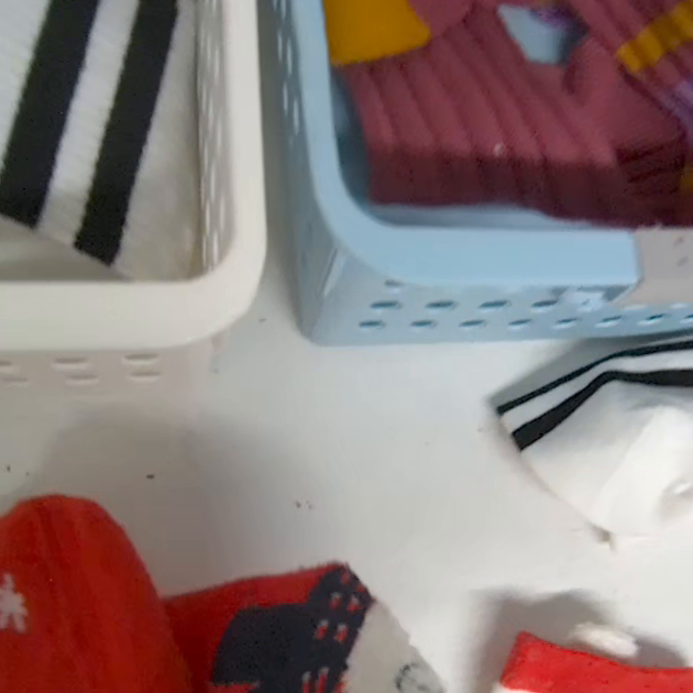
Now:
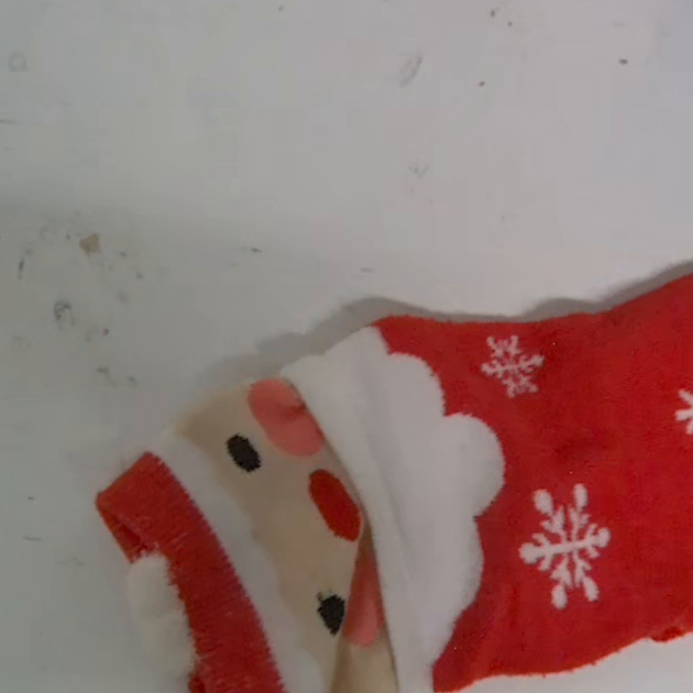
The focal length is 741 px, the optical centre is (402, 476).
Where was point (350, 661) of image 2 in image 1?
out of view
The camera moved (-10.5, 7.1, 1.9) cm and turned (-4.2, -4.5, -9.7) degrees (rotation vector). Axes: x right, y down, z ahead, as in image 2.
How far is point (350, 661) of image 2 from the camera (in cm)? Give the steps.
Match in image 1: out of view, so can't triangulate
Depth ~ 15.1 cm
